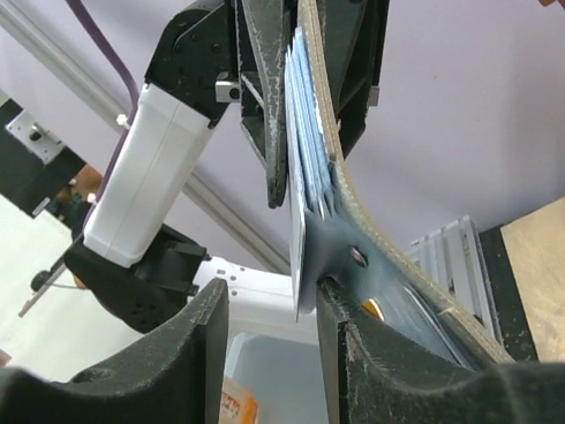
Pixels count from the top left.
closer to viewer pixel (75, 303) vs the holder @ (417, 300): the holder @ (417, 300)
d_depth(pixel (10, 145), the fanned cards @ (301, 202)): 94 cm
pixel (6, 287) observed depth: 248 cm
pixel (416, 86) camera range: 60 cm
